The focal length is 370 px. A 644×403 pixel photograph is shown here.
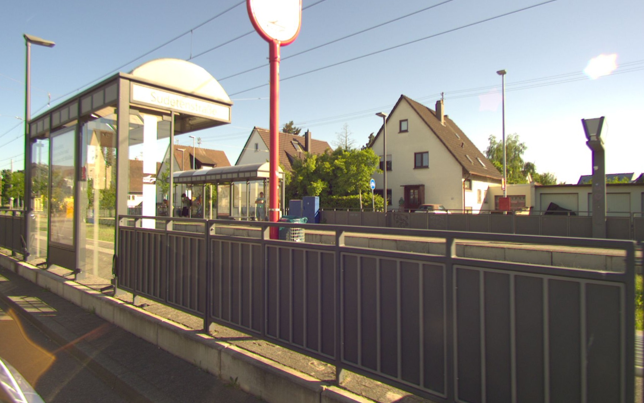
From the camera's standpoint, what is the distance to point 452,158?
91.1ft

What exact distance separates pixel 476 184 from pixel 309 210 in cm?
1823

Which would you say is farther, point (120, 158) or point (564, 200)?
point (564, 200)

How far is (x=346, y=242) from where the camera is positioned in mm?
12643

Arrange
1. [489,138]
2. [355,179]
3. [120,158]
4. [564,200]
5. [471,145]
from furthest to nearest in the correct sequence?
[489,138]
[471,145]
[564,200]
[355,179]
[120,158]

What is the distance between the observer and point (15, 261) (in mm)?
7087

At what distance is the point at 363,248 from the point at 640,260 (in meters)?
6.75

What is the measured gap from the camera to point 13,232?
7.64 metres

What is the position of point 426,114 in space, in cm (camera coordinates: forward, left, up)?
(3178, -881, 714)

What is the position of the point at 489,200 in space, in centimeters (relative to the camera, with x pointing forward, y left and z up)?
(3250, -1429, 12)

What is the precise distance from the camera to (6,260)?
7.16m

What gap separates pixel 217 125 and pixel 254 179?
13.9 metres

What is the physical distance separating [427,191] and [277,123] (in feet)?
89.6

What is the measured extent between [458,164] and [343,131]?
15.0m

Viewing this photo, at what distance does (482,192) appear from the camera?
31.1 m

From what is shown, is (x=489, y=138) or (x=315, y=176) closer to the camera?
(x=315, y=176)

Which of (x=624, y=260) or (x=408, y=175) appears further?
(x=408, y=175)

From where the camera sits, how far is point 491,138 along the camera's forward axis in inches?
2404

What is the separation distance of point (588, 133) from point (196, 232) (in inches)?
625

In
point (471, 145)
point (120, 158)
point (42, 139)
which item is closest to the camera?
point (120, 158)

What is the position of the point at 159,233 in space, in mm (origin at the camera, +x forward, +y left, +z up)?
(17121, 7601, -1450)

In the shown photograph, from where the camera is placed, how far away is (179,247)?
1154cm

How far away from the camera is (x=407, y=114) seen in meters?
30.0
